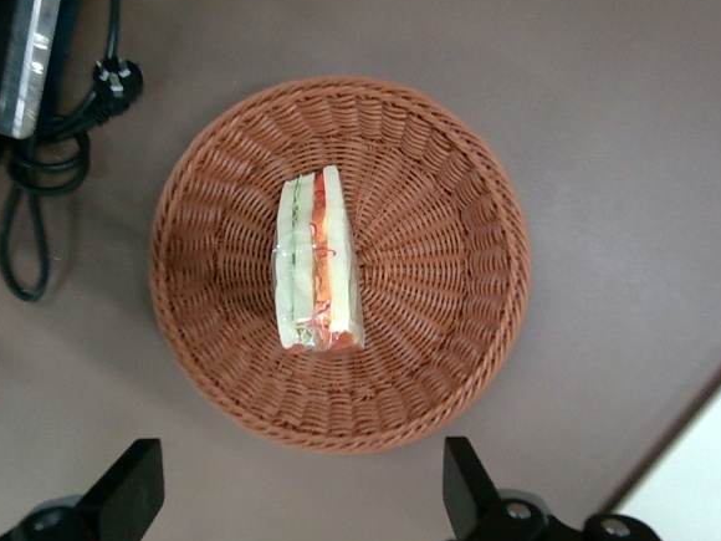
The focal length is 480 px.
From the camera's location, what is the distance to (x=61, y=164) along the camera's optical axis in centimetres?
41.3

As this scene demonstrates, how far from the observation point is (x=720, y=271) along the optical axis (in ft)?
1.343

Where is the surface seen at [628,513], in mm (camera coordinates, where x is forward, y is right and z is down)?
(434, 248, 225)

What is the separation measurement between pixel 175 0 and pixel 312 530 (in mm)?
491

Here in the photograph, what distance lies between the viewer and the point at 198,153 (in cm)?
36.3

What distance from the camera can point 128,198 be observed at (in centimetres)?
42.9

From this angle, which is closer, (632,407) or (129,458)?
(129,458)

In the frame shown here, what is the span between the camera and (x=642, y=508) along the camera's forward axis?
433 millimetres

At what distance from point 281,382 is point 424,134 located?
24.1 centimetres

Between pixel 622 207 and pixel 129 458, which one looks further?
pixel 622 207

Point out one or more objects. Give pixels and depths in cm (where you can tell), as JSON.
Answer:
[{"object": "sandwich", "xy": [318, 261], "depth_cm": 32.9}, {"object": "basket", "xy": [436, 268], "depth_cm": 40.4}, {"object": "black cable", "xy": [39, 168]}]

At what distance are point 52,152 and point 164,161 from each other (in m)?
0.098

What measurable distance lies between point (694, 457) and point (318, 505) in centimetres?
34.7

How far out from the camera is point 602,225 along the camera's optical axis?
0.410 m

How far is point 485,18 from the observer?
0.396 meters

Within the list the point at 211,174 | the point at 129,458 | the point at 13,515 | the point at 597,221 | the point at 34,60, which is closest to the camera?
the point at 129,458

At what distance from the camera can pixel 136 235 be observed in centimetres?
43.3

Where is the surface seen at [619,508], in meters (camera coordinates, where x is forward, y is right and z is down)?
(0.435, 0.240, 0.220)
